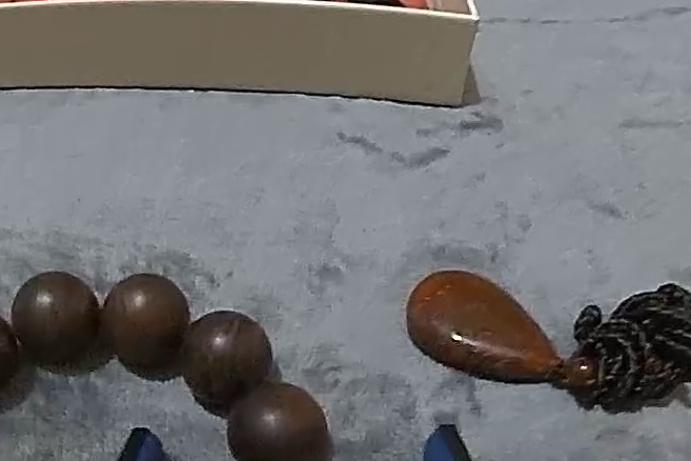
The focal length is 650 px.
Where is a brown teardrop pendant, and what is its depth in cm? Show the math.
Position in the image: (465, 323)
Edge pixels: (407, 302), (558, 352)
Size in the image = sqrt((558 - 407)^2 + (352 - 302)^2) = 159 px
True size ≈ 3.7 cm
Distance = focal length * true size / size in the image = 650 * 3.7 / 159 = 15.1 cm
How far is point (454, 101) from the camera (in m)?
0.210
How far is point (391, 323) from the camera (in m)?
0.150
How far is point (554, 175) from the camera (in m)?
0.185
